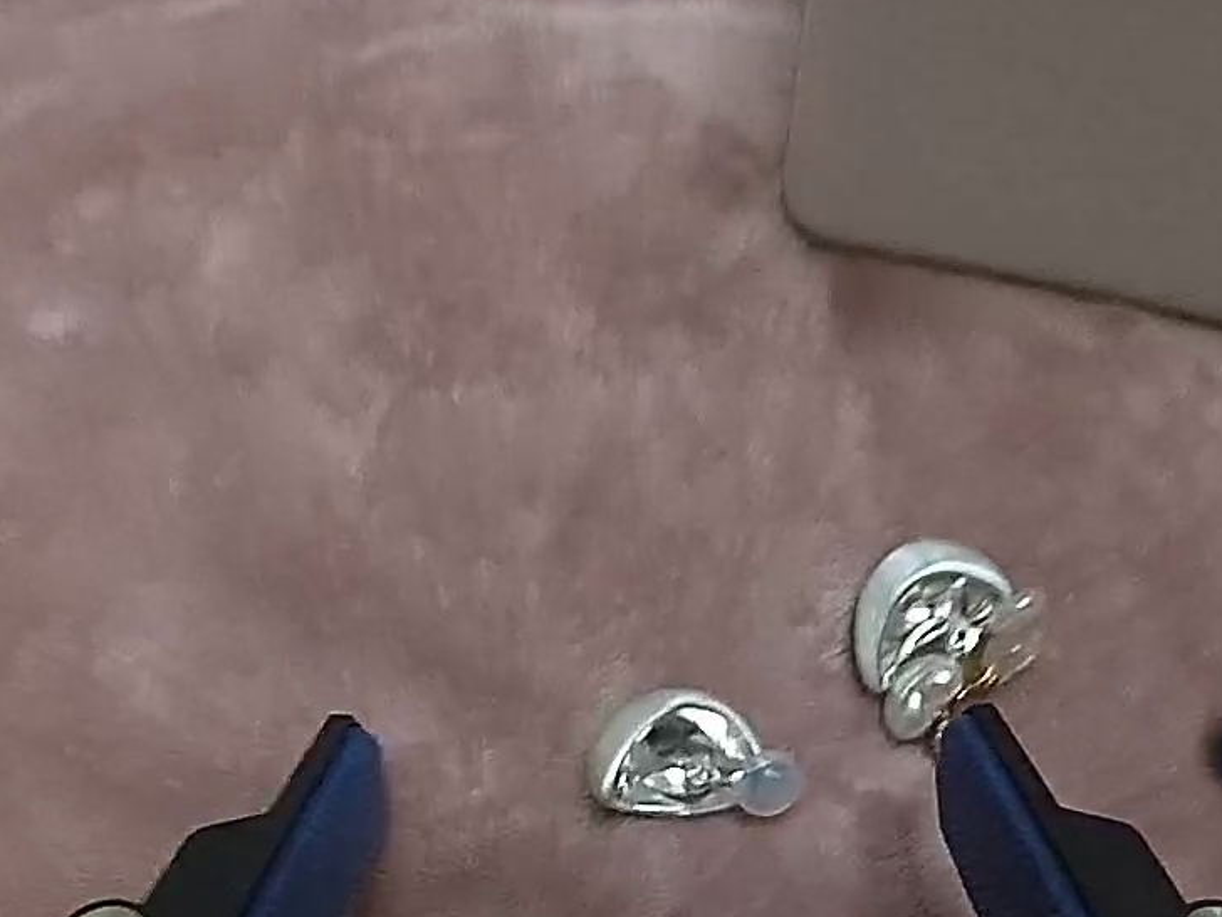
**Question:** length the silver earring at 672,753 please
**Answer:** 1.0 inches

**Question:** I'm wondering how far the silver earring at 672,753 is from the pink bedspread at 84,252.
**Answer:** 5.3 inches

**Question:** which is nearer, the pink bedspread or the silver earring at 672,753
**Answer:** The silver earring

